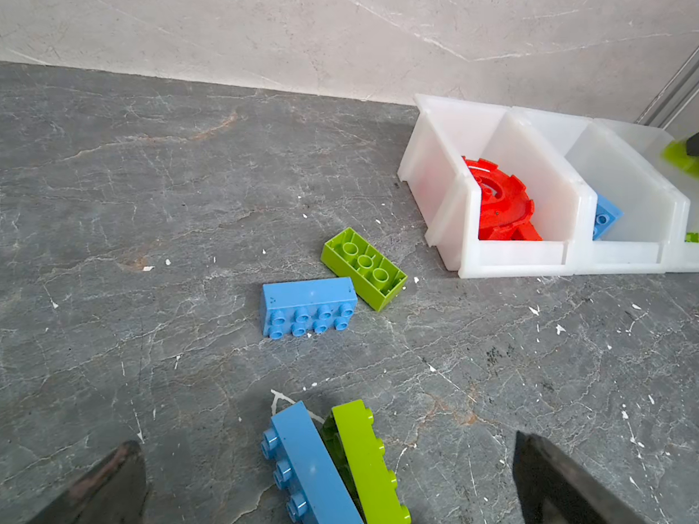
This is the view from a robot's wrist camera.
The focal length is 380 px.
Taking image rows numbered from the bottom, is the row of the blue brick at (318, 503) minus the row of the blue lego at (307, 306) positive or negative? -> Negative.
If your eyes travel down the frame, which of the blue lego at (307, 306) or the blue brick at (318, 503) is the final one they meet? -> The blue brick.
